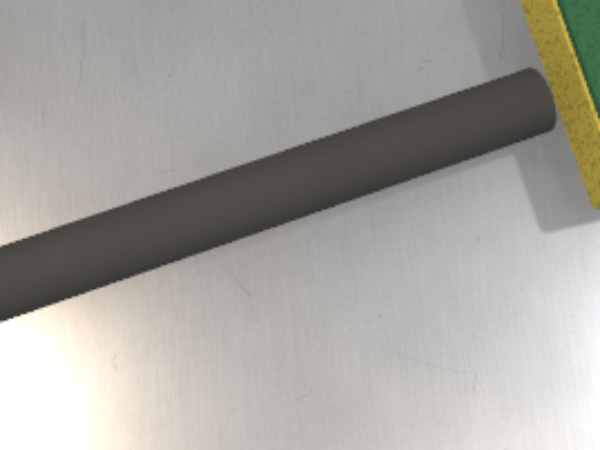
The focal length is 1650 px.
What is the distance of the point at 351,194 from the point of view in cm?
58.6

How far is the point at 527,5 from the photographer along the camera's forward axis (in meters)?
0.631

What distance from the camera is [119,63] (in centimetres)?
60.8

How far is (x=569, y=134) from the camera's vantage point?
2.030 ft

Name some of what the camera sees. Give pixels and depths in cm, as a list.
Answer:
- hammer [65, 263]: 55.4 cm

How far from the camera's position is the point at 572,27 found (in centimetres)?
59.6

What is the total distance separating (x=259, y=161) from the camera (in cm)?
58.1

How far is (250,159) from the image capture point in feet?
1.978
